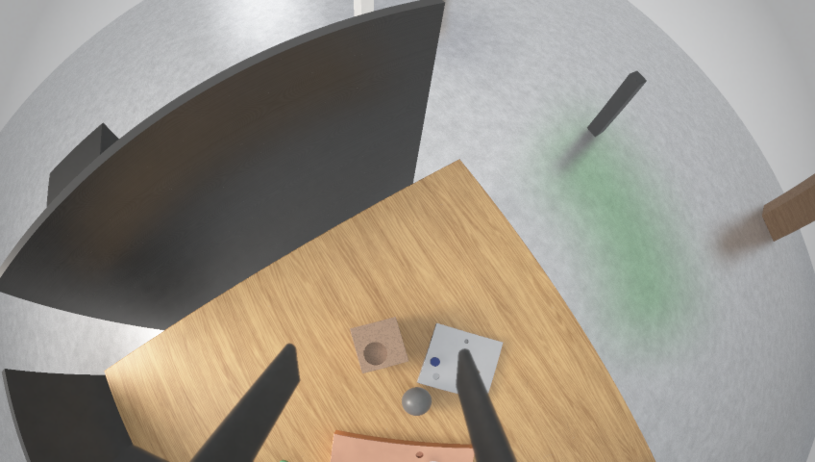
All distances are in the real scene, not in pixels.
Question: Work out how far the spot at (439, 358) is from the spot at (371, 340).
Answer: 11.3 cm

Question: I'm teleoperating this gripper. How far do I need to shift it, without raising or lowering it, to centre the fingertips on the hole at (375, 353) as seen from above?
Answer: 1.0 cm

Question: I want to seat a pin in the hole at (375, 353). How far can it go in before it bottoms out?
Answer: 0.9 cm

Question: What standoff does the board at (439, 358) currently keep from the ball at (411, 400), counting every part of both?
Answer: 0.8 cm

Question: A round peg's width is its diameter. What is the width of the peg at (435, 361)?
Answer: 1.4 cm

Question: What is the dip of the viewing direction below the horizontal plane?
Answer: 69°

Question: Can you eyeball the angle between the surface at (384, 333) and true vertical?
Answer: 90°

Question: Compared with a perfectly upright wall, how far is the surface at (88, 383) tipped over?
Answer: 0°

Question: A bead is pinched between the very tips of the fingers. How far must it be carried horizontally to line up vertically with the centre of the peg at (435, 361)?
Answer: 7.8 cm

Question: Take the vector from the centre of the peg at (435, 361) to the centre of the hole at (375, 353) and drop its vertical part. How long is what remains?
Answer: 8.6 cm

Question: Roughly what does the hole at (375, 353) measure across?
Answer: 3.1 cm

